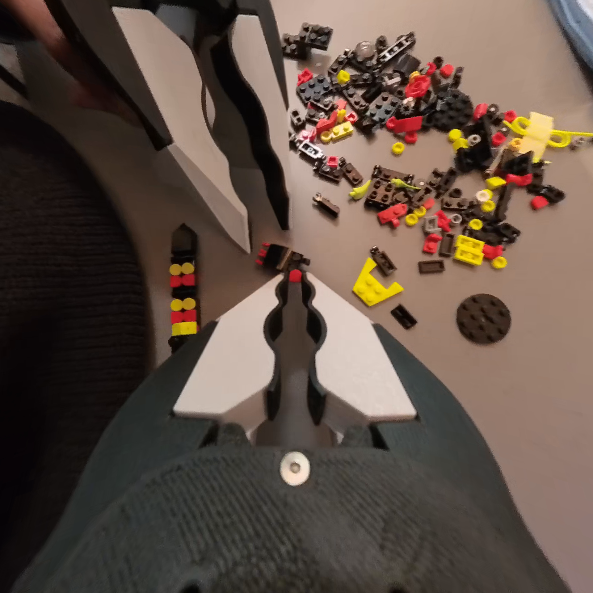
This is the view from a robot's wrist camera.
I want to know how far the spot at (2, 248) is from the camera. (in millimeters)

About 123 mm

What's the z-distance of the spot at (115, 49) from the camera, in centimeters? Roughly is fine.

About 9 cm

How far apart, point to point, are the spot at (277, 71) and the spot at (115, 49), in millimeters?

About 78 mm

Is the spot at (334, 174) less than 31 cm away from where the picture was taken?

Yes

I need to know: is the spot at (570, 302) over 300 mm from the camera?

No

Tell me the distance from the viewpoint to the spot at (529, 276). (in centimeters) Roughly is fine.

About 17 cm

